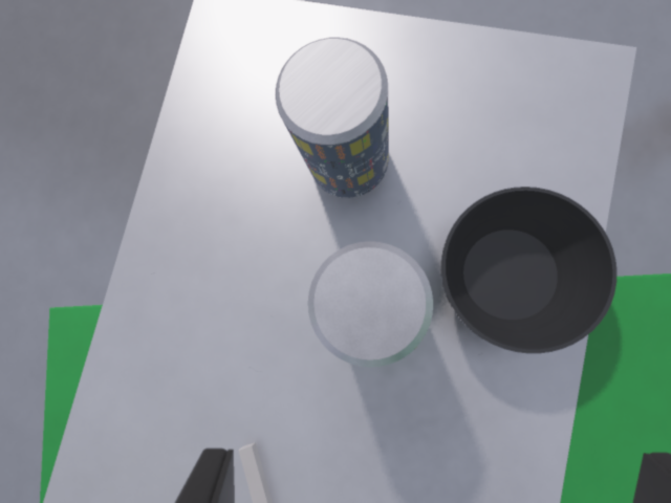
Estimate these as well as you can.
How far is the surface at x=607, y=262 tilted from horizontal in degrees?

82

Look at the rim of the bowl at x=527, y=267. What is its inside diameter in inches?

4

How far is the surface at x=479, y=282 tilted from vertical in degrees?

90

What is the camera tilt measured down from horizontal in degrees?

79

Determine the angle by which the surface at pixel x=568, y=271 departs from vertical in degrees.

38

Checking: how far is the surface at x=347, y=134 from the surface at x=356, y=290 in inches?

3

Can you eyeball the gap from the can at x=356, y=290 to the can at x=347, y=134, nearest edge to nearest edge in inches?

2

